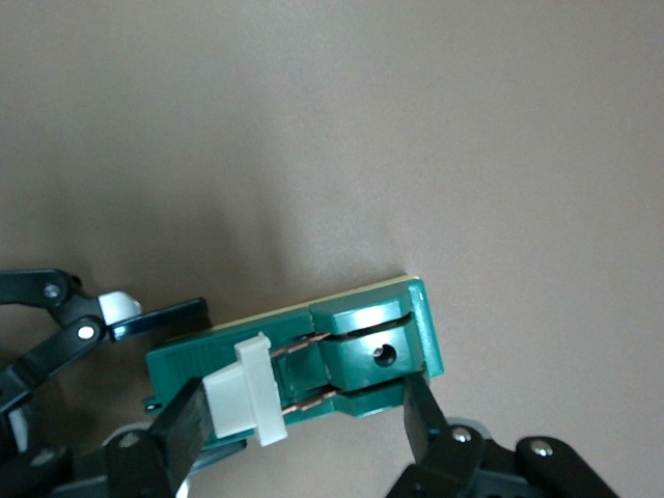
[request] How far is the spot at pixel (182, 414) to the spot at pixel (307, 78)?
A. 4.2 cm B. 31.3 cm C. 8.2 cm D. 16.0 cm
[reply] D.
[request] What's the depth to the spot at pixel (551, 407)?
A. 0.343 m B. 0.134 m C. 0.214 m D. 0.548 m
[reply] C.
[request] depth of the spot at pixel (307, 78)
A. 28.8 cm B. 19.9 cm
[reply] B.
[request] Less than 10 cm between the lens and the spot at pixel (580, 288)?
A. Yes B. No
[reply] B.
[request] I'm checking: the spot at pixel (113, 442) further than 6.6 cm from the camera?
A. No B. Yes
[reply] B.
